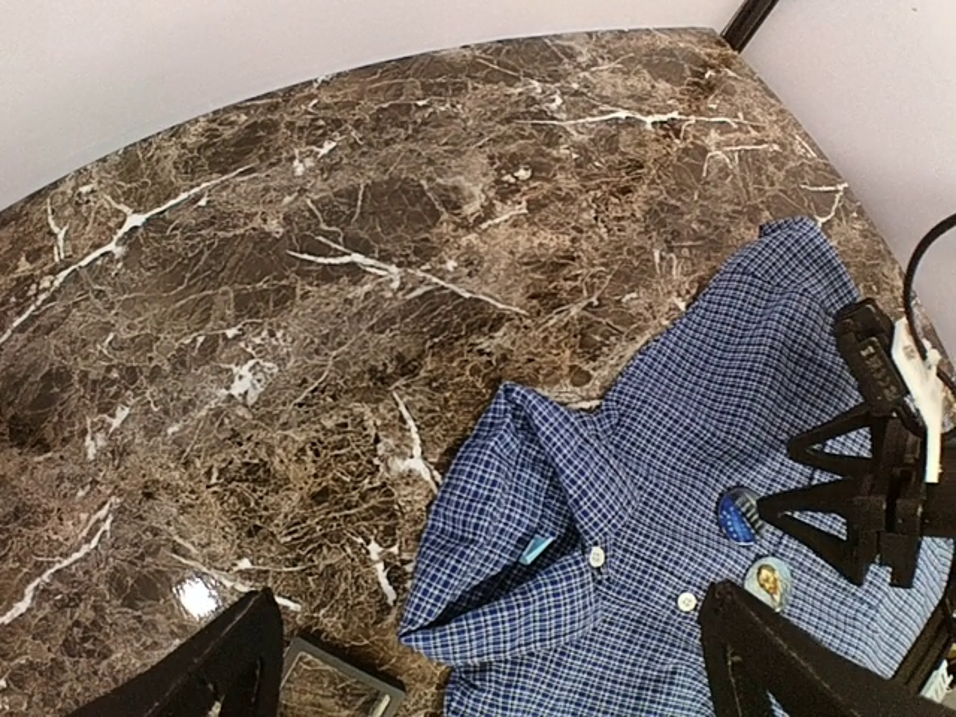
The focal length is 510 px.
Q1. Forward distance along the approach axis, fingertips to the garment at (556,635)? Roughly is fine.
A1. Around 11 cm forward.

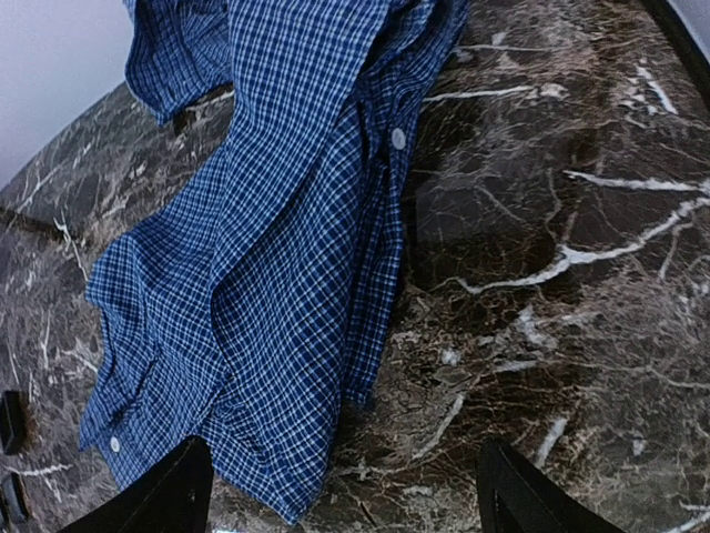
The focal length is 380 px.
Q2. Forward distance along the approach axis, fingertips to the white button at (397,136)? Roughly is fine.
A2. Around 15 cm forward.

